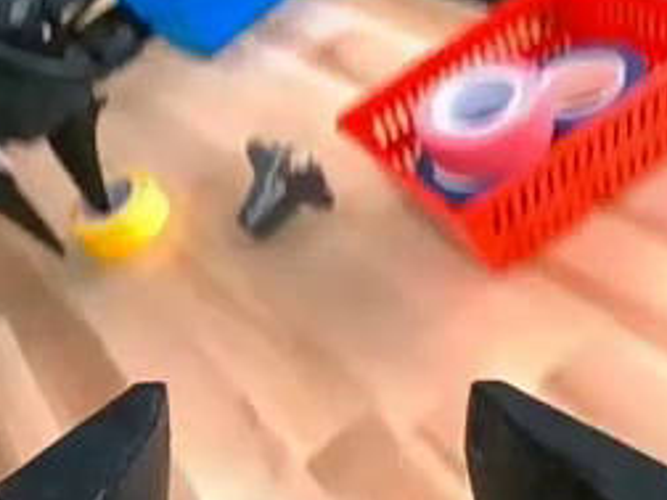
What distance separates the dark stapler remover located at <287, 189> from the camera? 47.4 cm
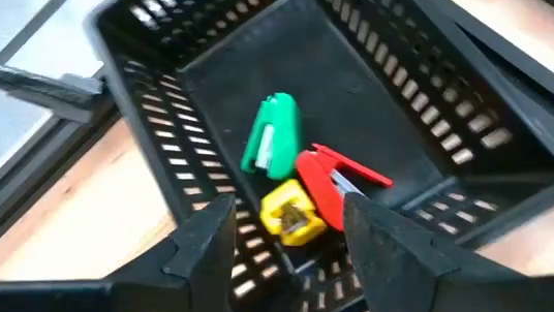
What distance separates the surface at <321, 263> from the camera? 15.3 cm
